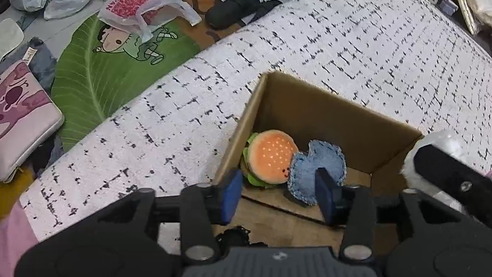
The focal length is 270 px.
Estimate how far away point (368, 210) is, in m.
0.081
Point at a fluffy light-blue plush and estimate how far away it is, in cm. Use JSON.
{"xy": [325, 155], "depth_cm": 24.3}
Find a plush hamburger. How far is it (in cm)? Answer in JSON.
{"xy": [268, 153], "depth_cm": 22.6}
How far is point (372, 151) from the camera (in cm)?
24.8
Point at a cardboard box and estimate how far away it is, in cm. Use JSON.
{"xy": [375, 143], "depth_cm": 24.0}
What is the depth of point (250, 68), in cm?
31.8
